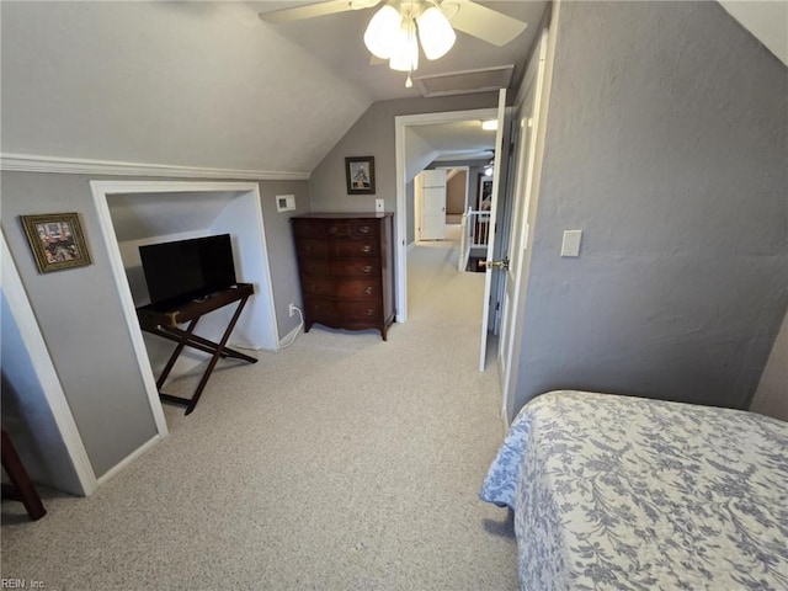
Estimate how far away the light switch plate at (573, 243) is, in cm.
136.3
